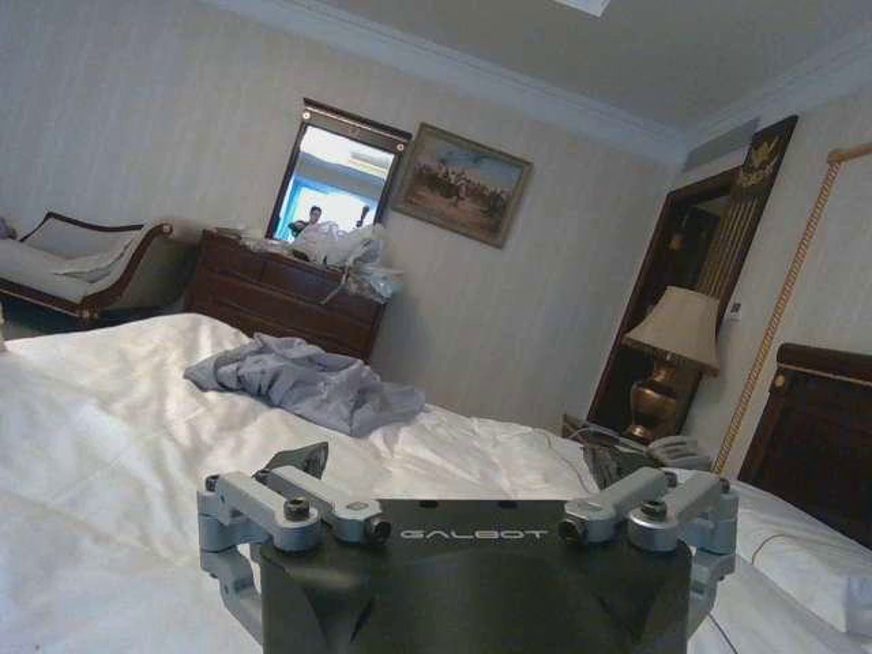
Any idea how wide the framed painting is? approximately 80 centimeters
